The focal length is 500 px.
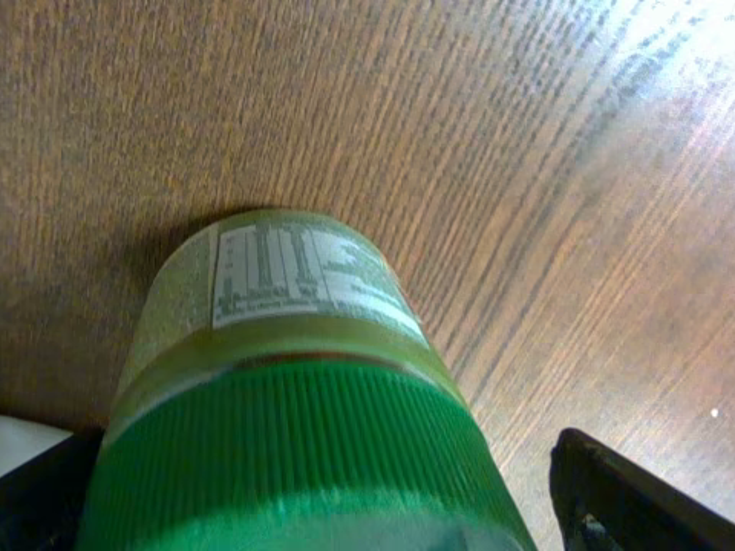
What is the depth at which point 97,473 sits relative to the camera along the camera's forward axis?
67 millimetres

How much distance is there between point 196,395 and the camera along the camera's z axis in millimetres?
66

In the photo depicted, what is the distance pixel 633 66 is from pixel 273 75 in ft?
0.283

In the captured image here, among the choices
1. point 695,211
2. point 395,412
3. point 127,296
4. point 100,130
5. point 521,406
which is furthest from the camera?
point 521,406

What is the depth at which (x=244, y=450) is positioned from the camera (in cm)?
5.8

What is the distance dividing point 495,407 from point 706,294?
0.077m

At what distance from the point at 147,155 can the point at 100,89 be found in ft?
0.054

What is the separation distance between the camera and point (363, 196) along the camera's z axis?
0.126 metres

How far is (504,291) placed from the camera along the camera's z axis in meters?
0.151

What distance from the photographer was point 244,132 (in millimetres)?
112

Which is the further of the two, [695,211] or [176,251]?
[695,211]

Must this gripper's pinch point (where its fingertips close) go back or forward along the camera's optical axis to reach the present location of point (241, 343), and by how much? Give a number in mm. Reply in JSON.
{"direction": "back", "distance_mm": 22}

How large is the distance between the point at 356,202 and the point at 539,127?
4.9 cm

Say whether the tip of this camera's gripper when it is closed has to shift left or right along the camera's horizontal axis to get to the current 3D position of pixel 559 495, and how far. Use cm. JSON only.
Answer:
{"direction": "right", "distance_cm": 4.3}

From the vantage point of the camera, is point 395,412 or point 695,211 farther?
point 695,211

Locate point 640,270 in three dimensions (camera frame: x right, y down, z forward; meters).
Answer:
(0.083, -0.002, 0.158)

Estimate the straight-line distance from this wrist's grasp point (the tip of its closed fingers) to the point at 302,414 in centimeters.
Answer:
3.7

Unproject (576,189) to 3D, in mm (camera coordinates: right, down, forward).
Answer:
(56, -23, 138)

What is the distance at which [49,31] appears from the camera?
3.69 inches

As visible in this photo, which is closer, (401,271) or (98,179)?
(98,179)

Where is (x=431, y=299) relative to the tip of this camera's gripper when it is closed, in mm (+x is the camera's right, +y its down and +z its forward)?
(26, -28, 52)

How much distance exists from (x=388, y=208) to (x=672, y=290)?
10.0cm

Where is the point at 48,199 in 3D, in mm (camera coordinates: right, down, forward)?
(-75, -18, 110)

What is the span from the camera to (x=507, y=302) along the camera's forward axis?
0.153m

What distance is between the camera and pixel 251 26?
102 millimetres

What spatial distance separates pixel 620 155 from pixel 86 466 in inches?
5.60

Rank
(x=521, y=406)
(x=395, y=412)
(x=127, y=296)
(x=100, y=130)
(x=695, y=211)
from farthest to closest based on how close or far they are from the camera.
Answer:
1. (x=521, y=406)
2. (x=695, y=211)
3. (x=127, y=296)
4. (x=100, y=130)
5. (x=395, y=412)
